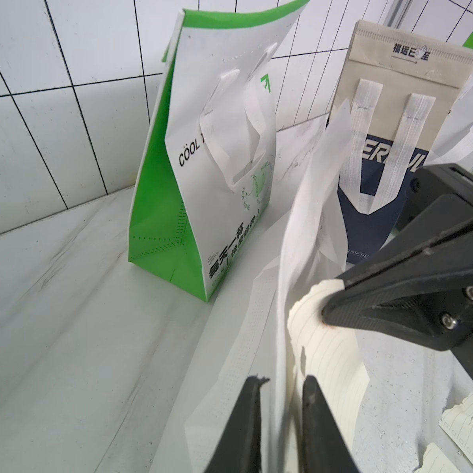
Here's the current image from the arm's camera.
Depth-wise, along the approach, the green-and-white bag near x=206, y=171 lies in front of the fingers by 16.1 centimetres.
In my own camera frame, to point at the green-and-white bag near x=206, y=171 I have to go up.
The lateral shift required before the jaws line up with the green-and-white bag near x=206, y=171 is 5.8 centimetres to the left.
